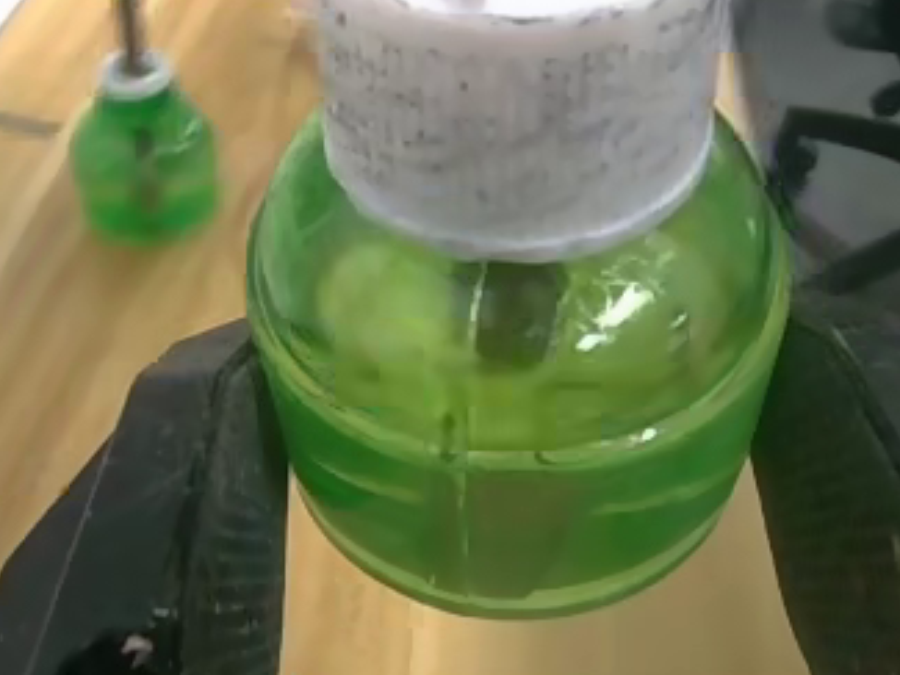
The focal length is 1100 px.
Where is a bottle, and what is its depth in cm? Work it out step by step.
Location: (142, 148)
Edges: (75, 134), (186, 101)
Span in pixels = √((186 - 75)² + (134 - 101)²) = 116 px
True span ≈ 3.6 cm
Depth = focal length × true span / span in pixels = 1100 × 3.6 / 116 = 34.1 cm
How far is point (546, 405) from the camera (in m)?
0.073
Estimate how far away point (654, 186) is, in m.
0.067
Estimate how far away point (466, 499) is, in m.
0.077
